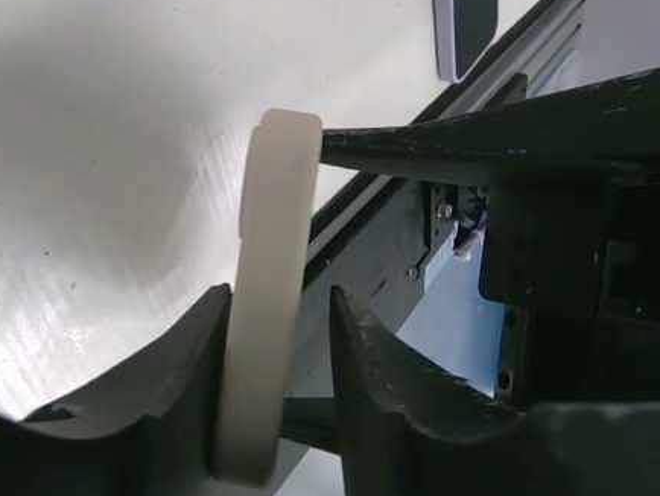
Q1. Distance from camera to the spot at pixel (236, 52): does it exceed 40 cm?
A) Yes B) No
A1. B

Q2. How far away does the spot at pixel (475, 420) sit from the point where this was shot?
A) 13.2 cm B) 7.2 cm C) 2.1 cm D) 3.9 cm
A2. B

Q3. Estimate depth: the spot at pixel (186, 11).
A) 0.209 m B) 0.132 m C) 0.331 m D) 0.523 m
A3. A

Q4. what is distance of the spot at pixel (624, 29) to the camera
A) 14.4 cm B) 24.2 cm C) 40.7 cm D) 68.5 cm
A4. D

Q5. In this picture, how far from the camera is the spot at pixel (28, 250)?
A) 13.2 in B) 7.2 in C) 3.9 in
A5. B

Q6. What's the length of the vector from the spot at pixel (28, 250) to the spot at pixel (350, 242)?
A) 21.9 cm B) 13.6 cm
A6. A

